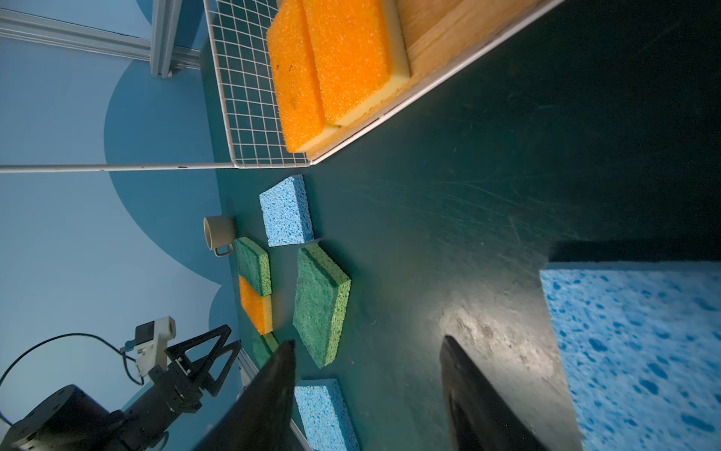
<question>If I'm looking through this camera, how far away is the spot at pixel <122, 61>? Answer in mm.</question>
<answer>564 millimetres.</answer>
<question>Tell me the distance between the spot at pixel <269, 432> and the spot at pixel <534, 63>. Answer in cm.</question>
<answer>16.6 centimetres.</answer>
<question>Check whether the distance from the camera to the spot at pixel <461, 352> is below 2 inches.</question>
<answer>No.</answer>
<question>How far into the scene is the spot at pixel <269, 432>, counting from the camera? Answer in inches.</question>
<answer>2.4 inches.</answer>
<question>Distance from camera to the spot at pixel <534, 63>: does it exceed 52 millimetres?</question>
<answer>Yes.</answer>
